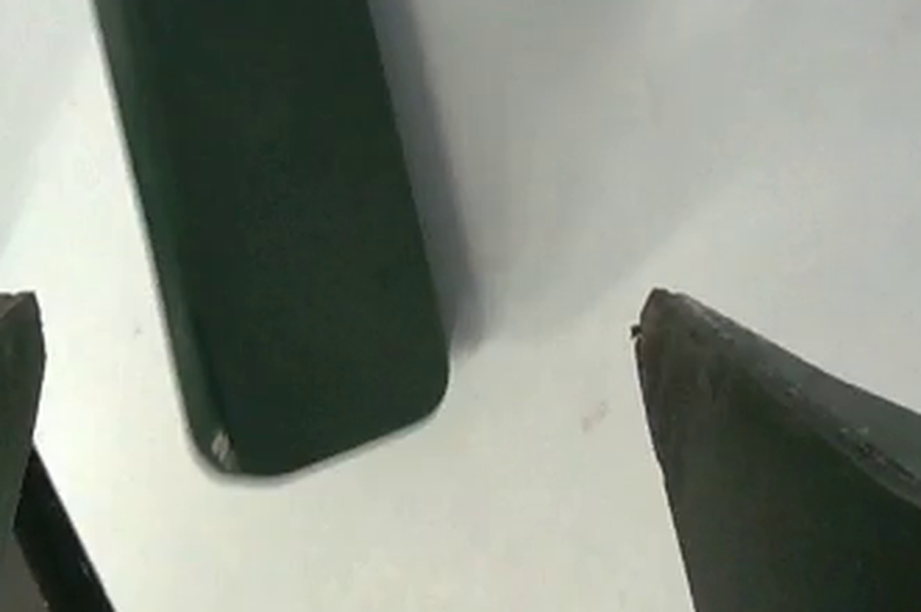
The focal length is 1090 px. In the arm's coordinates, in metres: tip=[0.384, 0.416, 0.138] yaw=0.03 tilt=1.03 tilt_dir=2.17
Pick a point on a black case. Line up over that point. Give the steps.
Black case: at (307, 329)
Going straight down, the gripper lands at: (709, 232)
Offset right in the image: about -0.072 m
Offset up in the image: about -0.023 m
Image right, in the arm's axes = (cos(yaw), sin(yaw)) = (cos(0.03), sin(0.03)) = (1.000, 0.030)
Image up, in the arm's axes = (-sin(yaw), cos(yaw)) = (-0.030, 1.000)
Move = offset right * image right + offset up * image up = -0.072 * (1.000, 0.030) + (-0.023) * (-0.030, 1.000) = (-0.071, -0.025) m
Goal = tip + move = (0.384, 0.416) + (-0.071, -0.025) = (0.313, 0.391) m
Length of the move = sqrt((-0.071)^2 + (-0.025)^2) = 0.075 m
Lined up before moving (within 0.02 m)? 0.075 >= 0.02, so no
